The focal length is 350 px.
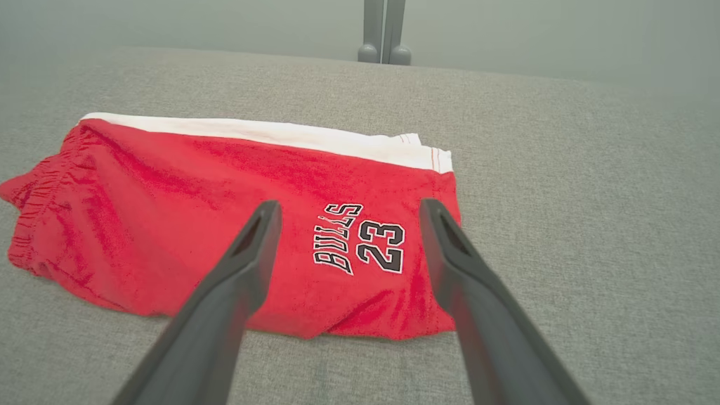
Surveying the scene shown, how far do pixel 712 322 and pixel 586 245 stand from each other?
86 millimetres

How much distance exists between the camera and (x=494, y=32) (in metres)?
0.64

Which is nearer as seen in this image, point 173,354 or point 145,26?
point 173,354

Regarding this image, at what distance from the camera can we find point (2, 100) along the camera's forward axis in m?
0.35

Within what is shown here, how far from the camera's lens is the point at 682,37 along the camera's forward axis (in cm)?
60.3

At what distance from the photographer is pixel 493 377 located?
65 millimetres

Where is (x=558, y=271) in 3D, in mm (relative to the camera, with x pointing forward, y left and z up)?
(250, -136, -47)

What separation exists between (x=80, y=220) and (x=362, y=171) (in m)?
0.20

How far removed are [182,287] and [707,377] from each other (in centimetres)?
31.8

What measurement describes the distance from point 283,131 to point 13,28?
994mm

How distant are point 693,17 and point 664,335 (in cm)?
64.1

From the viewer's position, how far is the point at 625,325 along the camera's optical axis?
231mm

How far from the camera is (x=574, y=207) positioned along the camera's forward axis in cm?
28.5

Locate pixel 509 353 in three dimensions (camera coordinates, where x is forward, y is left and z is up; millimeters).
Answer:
(67, -27, -28)

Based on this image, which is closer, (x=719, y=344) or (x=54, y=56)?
(x=719, y=344)

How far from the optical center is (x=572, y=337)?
226 millimetres

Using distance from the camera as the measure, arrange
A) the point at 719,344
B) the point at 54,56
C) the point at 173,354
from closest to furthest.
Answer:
1. the point at 173,354
2. the point at 719,344
3. the point at 54,56

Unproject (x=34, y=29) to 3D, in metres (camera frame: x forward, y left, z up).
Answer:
(0.739, 0.790, 0.417)

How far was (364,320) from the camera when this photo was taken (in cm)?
20.8

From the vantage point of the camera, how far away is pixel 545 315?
233 millimetres

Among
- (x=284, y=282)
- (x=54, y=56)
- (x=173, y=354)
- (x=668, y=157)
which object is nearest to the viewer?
(x=173, y=354)

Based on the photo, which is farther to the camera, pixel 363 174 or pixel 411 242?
pixel 363 174

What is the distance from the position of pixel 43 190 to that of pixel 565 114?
1.501 feet
